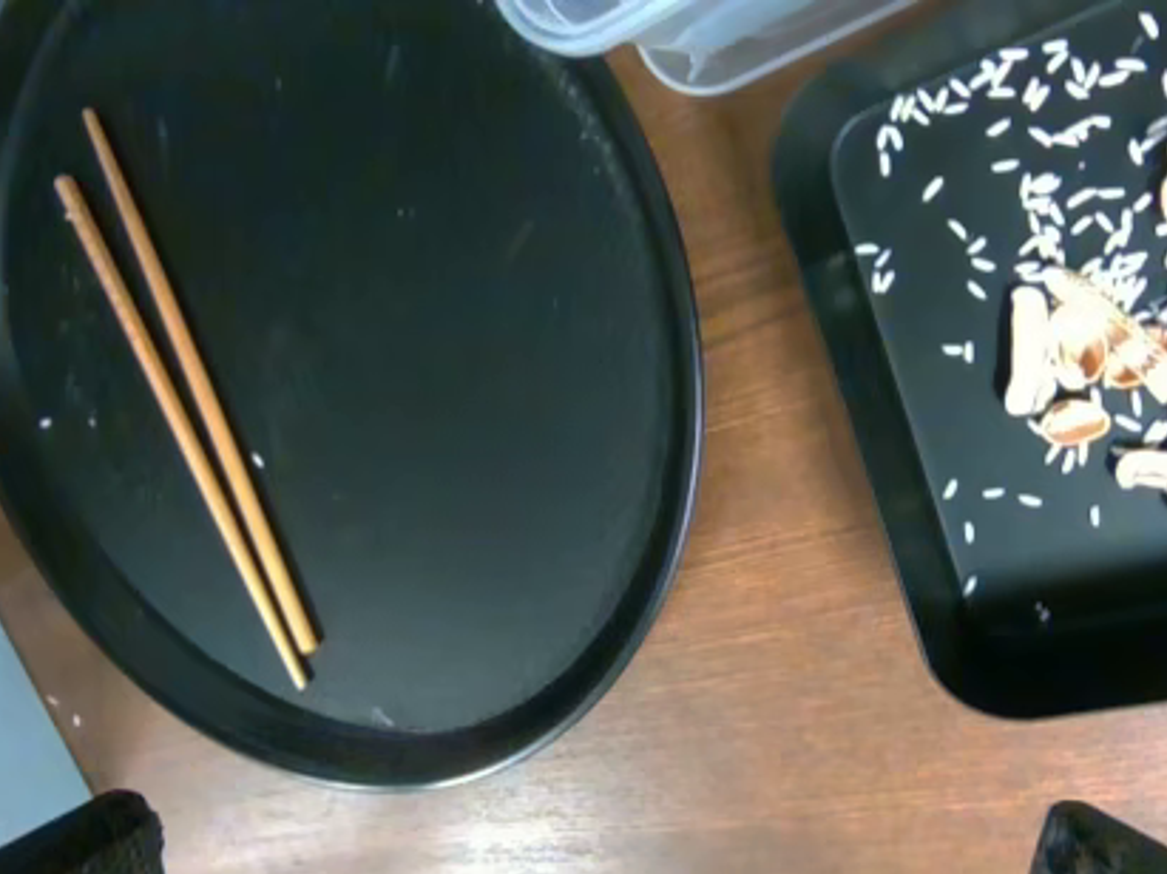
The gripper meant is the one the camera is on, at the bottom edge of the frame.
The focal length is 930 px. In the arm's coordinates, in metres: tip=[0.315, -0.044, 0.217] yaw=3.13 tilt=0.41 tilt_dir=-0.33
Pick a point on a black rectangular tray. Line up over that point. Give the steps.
Black rectangular tray: at (1125, 611)
Where the gripper would land: (851, 441)
Offset right in the image ≈ 0.082 m
Offset up in the image ≈ -0.050 m
Image right, in the arm's axes = (cos(yaw), sin(yaw)) = (cos(3.13), sin(3.13)) = (-1.000, 0.012)
Image up, in the arm's axes = (-sin(yaw), cos(yaw)) = (-0.012, -1.000)
Move = offset right × image right + offset up × image up = 0.082 × (-1.000, 0.012) + (-0.050) × (-0.012, -1.000) = (-0.081, 0.051) m
New position = tip + move = (0.315, -0.044) + (-0.081, 0.051) = (0.234, 0.007) m
Distance to move = √((-0.081)² + 0.051²) = 0.096 m
Lined up before moving (within 0.02 m)? 0.096 ≥ 0.02, so no
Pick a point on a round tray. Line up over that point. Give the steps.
Round tray: at (393, 168)
Where the gripper would land: (851, 441)
Offset right in the image ≈ -0.169 m
Offset up in the image ≈ 0.080 m
Image right, in the arm's axes = (cos(yaw), sin(yaw)) = (cos(3.13), sin(3.13)) = (-1.000, 0.012)
Image up, in the arm's axes = (-sin(yaw), cos(yaw)) = (-0.012, -1.000)
Move = offset right × image right + offset up × image up = -0.169 × (-1.000, 0.012) + 0.080 × (-0.012, -1.000) = (0.168, -0.082) m
New position = tip + move = (0.315, -0.044) + (0.168, -0.082) = (0.483, -0.126) m
Distance to move = √(0.168² + (-0.082)²) = 0.187 m
Lined up before moving (within 0.02 m)? 0.187 ≥ 0.02, so no
